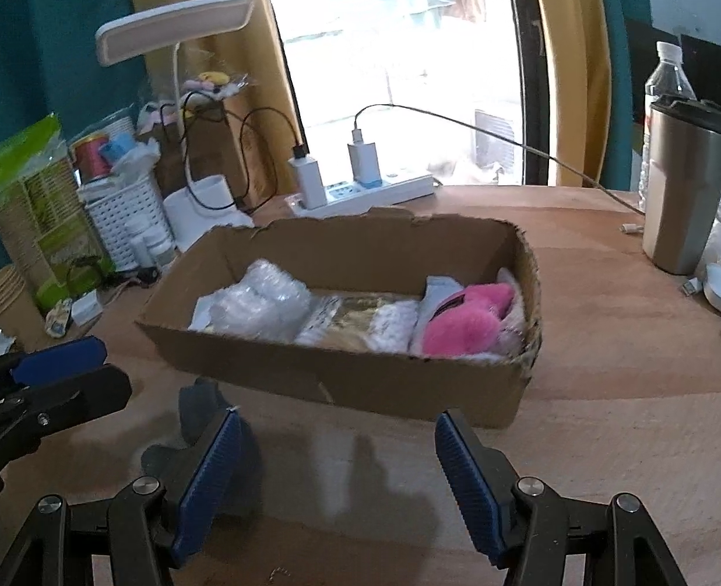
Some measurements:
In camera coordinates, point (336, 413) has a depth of 22 centimeters.
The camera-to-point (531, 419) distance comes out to 19 centimeters.
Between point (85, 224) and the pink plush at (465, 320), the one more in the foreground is the pink plush at (465, 320).
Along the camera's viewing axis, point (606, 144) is 78 centimeters out.
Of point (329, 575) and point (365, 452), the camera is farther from point (365, 452).
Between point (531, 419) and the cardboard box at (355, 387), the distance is 11 centimeters.
